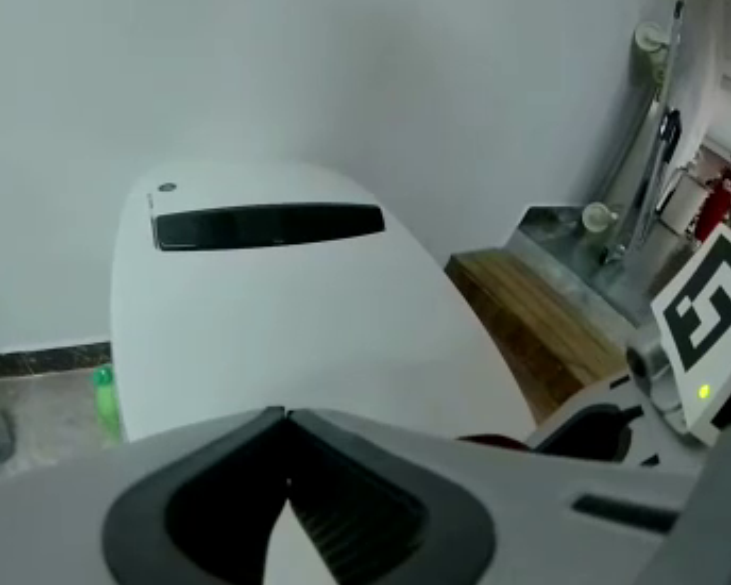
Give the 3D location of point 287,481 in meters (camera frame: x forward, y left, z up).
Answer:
(0.102, 0.024, -0.066)

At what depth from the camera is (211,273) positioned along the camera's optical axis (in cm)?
27.8

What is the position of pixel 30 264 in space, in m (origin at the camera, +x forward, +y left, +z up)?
(0.359, 0.562, 0.033)

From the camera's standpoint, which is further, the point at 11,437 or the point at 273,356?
the point at 11,437

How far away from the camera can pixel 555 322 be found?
1.019 metres

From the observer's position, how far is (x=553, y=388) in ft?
3.007

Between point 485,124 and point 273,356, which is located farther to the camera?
point 485,124

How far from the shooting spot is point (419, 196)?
810mm

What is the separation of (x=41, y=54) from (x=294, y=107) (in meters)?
0.391

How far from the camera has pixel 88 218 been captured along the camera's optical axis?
1.252 ft

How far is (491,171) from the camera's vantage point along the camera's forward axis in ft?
3.002

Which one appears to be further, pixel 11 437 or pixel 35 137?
pixel 11 437

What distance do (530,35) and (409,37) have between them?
411mm

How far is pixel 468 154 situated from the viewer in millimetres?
807

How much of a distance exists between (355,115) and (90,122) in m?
0.452

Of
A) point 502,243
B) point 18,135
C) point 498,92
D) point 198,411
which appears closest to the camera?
point 198,411

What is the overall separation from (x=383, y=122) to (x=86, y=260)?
62.7 cm

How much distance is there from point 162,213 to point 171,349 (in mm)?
150

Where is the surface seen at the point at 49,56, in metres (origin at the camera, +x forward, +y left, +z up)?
(0.212, 0.383, 0.300)

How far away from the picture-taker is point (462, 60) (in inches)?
23.41

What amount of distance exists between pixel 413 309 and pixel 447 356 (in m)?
0.062

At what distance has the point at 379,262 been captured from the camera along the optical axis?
0.393m

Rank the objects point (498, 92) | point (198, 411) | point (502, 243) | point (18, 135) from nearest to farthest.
1. point (198, 411)
2. point (18, 135)
3. point (498, 92)
4. point (502, 243)
